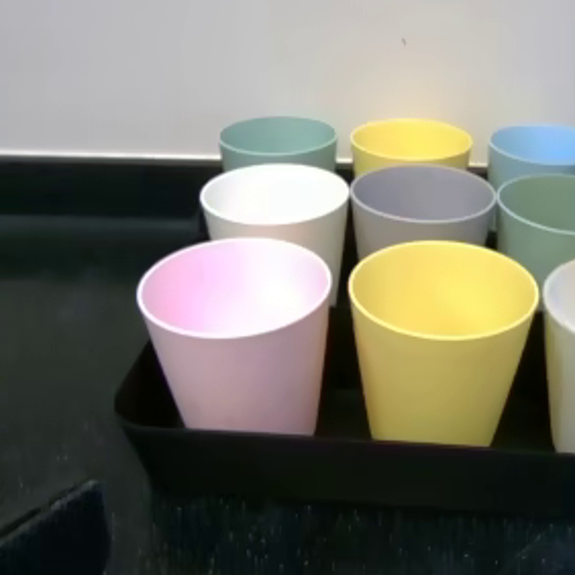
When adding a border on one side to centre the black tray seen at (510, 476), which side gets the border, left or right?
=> right
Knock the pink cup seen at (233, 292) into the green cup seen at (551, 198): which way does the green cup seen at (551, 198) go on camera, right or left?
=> right
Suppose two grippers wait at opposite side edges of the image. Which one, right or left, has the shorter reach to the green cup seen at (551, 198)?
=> right
